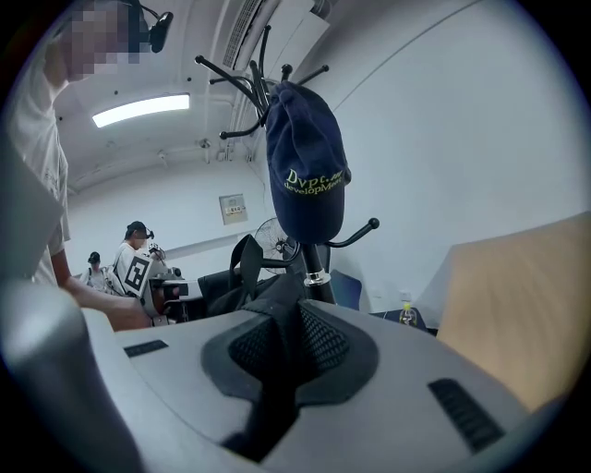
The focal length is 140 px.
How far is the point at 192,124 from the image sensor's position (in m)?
1.519

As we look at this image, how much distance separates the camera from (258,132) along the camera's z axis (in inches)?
81.94

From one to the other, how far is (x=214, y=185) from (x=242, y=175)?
0.586 metres

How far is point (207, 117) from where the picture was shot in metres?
1.371

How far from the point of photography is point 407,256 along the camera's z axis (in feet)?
2.753

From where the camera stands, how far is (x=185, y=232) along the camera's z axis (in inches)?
76.86

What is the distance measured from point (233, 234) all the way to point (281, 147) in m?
2.422

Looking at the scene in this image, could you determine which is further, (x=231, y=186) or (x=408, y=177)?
(x=231, y=186)

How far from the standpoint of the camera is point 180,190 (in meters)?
1.992

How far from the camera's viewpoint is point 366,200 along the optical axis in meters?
1.047

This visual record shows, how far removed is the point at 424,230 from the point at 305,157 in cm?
100.1

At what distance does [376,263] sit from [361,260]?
14.8 cm

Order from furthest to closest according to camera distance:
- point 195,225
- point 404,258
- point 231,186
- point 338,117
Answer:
point 231,186 → point 195,225 → point 338,117 → point 404,258

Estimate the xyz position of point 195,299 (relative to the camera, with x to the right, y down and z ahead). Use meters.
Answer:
(-0.153, 0.101, 0.173)

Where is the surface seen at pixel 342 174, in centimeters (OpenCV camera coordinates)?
(6.2, -8.0, 17.4)

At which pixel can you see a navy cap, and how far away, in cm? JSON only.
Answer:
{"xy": [304, 175], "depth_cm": 15.6}

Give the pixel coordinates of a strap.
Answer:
(262, 406)

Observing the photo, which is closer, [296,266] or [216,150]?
[296,266]

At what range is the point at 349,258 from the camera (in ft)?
4.311
